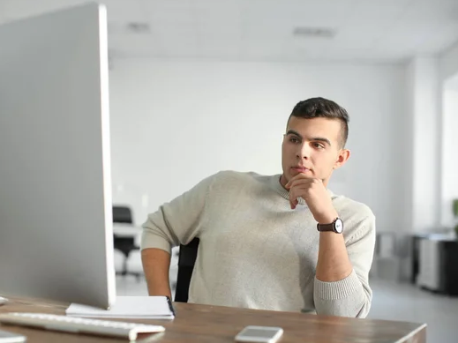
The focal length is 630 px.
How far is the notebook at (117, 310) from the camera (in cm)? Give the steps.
Endpoints: (67, 307), (173, 307)
Physical span: about 20.2 cm
Span in pixels = 173 - 67 = 106 px
Distance from the camera = focal length * physical span / span in pixels = 630 * 20.2 / 106 = 120.1 cm
